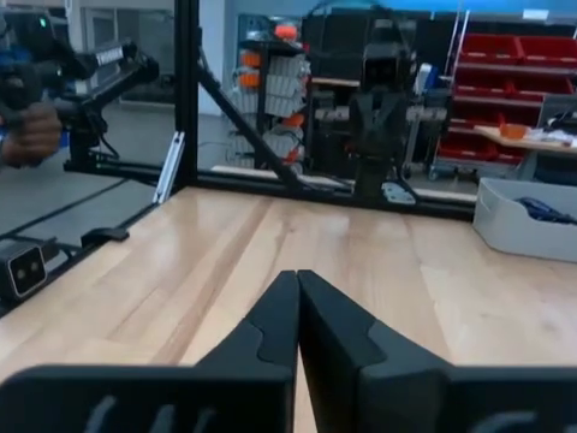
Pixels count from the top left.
Check whether the distance from the camera to the spot at (476, 226) is below 58 inches. Answer in JSON. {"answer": true}
Kindly provide the distance between the spot at (90, 190) and the spot at (94, 288). Report lengths in inches. Answer in JSON. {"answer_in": 117.7}
Give me the depth of the spot at (94, 288). Report lengths in inches. Answer in JSON. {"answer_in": 15.7}
Based on this photo, what's the distance between the spot at (58, 201) and the spot at (446, 256) in inches? Answer in JSON. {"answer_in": 115.0}
